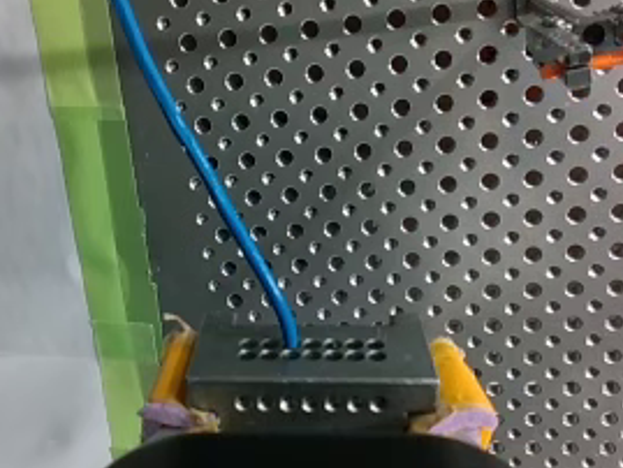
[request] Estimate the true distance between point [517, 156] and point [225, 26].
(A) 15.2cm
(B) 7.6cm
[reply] A
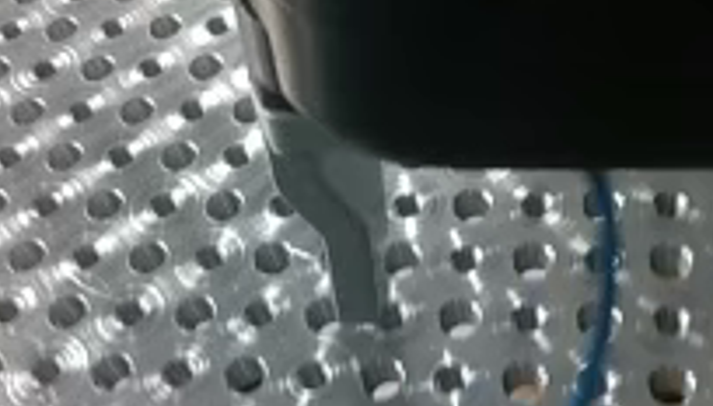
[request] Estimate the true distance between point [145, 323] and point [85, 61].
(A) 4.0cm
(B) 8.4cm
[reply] B
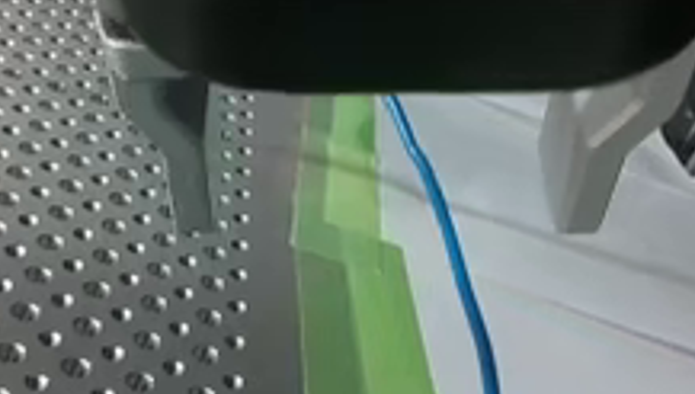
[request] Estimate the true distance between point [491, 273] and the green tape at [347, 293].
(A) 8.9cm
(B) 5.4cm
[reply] A
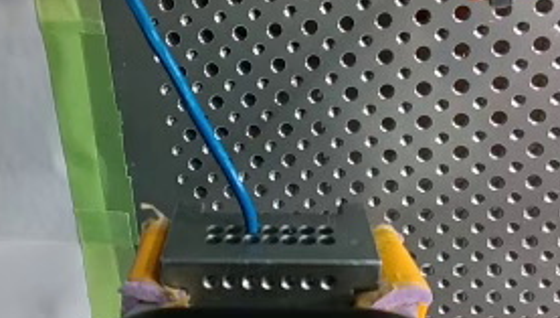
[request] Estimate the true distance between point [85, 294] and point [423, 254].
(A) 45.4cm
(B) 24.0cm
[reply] B
